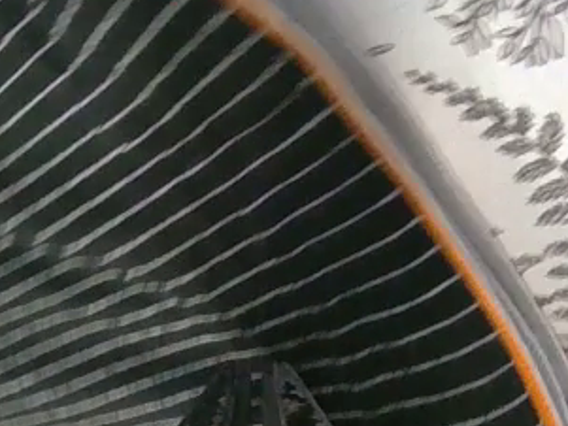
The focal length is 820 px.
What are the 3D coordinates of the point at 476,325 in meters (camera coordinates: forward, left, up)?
(0.138, -0.032, -0.019)

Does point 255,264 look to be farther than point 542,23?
Yes

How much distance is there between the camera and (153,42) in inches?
5.36

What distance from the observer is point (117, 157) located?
0.483ft

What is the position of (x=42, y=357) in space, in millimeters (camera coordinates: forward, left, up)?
(177, 54, -32)

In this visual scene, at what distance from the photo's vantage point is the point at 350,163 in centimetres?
13.4

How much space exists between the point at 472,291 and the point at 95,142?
7.1cm

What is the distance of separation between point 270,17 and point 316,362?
6.3cm

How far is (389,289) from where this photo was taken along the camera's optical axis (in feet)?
0.462

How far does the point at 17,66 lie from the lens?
0.148m

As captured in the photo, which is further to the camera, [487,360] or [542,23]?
[487,360]

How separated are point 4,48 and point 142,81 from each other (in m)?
0.028

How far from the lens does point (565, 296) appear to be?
0.133 metres

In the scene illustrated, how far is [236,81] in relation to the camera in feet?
0.442

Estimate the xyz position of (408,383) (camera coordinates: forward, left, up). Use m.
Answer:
(0.147, -0.022, -0.031)

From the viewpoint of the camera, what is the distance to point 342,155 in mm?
134

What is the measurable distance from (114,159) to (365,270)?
49 mm

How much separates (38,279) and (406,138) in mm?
83

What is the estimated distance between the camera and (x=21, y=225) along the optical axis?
0.162m

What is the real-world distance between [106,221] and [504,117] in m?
0.074
